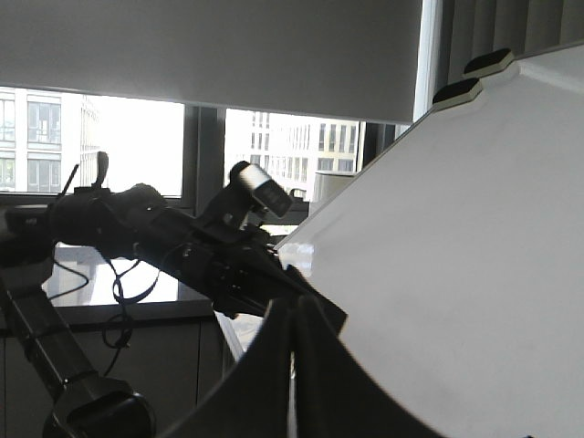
The camera is separated from the surface at <559, 61> by 84.5 centimeters.
In camera coordinates, the surface at <281, 287> has a depth of 34.1 centimeters.
The camera is separated from the surface at <44, 371> by 49.4 centimeters.
The surface at <143, 382> and the surface at <230, 57> differ in depth, and the closer of them is the surface at <143, 382>.
